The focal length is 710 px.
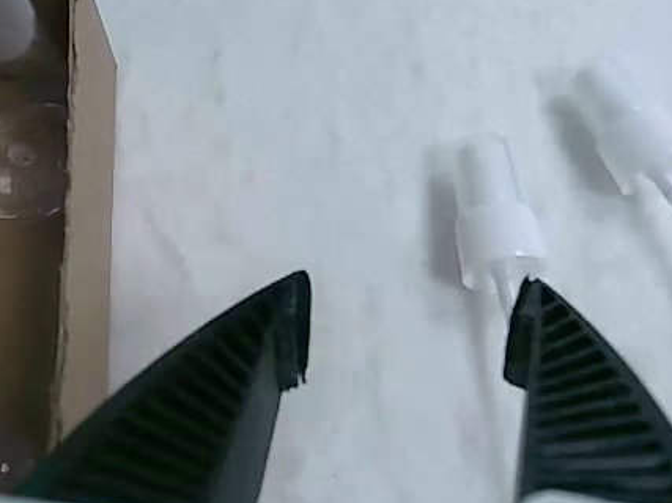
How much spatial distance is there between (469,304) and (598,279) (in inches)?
1.51

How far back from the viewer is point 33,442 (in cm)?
17.7

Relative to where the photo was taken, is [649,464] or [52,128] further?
[52,128]

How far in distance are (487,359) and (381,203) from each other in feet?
0.178

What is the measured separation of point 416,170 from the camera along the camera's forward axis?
0.701 ft

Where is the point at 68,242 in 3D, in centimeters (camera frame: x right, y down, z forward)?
(-5.4, -0.2, 14.7)

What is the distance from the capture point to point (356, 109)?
0.223 meters

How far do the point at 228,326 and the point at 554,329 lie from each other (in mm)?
54

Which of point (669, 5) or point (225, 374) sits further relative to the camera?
point (669, 5)

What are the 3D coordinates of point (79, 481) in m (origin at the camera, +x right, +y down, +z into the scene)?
(-0.031, 0.027, 0.087)

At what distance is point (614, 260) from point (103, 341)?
0.462ft

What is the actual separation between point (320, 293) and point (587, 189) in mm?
88

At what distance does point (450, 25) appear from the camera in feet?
0.785

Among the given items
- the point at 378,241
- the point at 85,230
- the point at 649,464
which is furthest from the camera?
the point at 378,241

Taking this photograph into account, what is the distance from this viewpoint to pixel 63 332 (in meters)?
0.140

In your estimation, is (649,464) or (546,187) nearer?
(649,464)

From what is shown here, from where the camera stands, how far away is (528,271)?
7.36 inches

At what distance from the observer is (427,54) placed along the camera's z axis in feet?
0.767

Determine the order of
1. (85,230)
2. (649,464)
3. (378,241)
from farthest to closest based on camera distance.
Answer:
(378,241)
(85,230)
(649,464)

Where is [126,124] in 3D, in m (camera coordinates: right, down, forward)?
(-0.064, -0.039, 0.218)

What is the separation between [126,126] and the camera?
21.8cm

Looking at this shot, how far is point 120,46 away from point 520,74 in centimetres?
13.1

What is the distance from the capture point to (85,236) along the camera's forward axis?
165 millimetres
